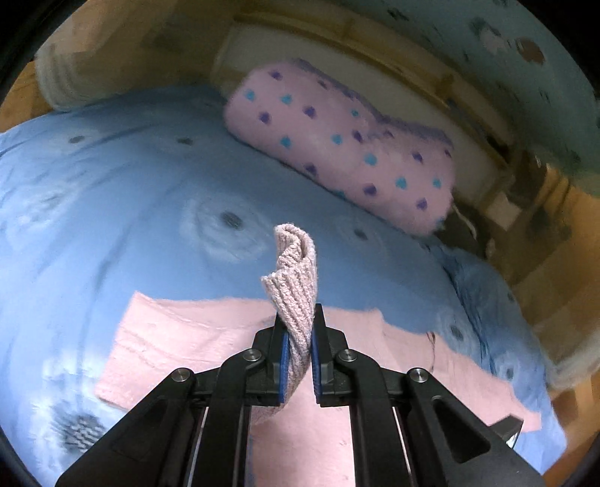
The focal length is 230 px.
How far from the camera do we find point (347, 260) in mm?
480

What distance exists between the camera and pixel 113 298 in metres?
0.193

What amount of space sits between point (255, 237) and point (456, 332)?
1.771 feet

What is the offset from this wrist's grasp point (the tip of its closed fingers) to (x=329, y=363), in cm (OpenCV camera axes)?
(1.1, 0.6, -5.5)

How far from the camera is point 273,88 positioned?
602 mm

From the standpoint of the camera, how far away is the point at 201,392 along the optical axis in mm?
63

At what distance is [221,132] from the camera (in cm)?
74.7

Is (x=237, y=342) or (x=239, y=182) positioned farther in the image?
(x=239, y=182)

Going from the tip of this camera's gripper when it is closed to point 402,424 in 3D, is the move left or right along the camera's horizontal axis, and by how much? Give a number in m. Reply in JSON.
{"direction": "right", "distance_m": 0.035}

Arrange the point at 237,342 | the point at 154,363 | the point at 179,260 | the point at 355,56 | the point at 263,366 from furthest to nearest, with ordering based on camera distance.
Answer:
the point at 355,56 > the point at 179,260 > the point at 237,342 > the point at 154,363 > the point at 263,366

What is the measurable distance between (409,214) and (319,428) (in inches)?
26.95

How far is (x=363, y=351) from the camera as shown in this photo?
304 millimetres

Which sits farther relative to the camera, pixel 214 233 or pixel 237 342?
pixel 214 233

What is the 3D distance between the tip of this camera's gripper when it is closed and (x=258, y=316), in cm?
15.9

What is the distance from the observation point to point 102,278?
0.199 metres

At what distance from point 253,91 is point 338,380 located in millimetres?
795

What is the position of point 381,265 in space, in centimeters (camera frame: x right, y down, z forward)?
(20.7, 3.4, 54.1)

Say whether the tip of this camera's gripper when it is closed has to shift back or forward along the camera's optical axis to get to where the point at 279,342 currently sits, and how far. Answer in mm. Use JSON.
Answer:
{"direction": "back", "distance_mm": 42}

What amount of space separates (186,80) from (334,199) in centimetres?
109.3

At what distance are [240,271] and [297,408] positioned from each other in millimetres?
200

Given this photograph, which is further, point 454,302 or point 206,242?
point 454,302

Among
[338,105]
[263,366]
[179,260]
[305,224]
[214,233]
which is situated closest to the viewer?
[263,366]

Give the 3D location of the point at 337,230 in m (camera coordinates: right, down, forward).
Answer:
(0.097, -0.049, 0.560)

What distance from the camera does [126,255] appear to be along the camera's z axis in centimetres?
24.1

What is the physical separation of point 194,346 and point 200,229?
198mm

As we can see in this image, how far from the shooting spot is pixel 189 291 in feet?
0.846

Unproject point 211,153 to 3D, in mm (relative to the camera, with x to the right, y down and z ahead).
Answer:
(-242, -273, 574)
